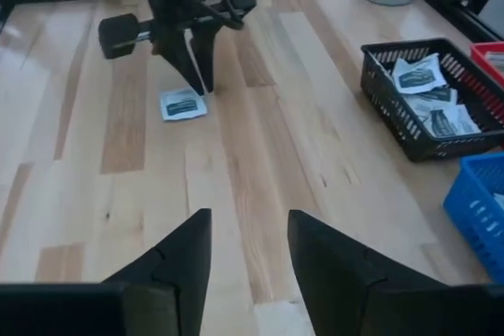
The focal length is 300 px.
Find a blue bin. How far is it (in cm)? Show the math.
Position in the image: (489, 172)
Edge pixels: (481, 155), (481, 261)
Apparent size = 261 - 155 = 106 px
Real size ≈ 8.9 cm
Distance from the camera = focal length * real size / apparent size = 300 * 8.9 / 106 = 25.2 cm
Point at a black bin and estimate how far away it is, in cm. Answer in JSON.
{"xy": [494, 108], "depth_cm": 31.4}
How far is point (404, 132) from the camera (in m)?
0.315
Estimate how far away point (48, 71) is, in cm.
41.6
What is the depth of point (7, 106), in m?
0.374
